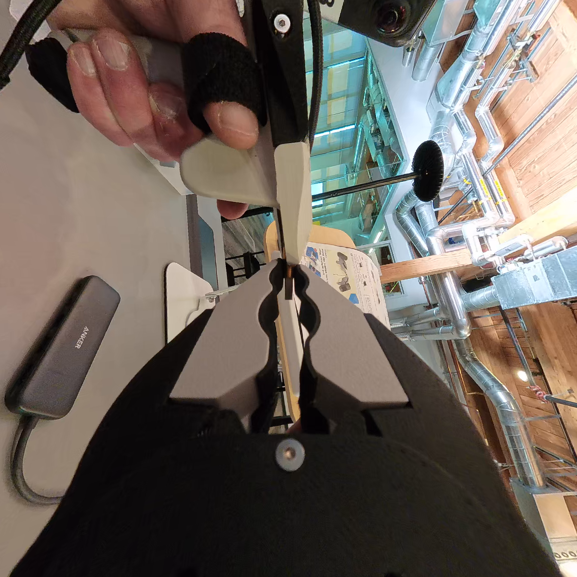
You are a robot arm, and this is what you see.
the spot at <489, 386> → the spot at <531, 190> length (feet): 7.3
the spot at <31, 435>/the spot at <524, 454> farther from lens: spot at <524, 454>
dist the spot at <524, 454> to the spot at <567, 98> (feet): 11.1
